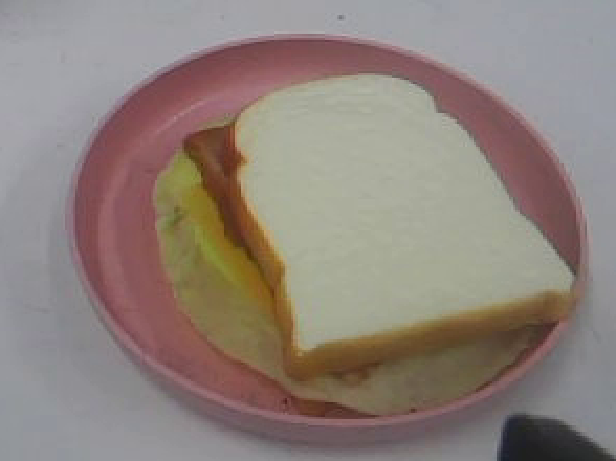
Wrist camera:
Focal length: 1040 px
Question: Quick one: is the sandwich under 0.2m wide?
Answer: Yes.

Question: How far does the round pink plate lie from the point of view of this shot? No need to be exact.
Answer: 0.49m.

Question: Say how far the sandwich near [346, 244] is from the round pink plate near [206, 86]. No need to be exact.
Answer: 0.13m.

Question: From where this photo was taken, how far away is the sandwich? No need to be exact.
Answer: 0.39m.

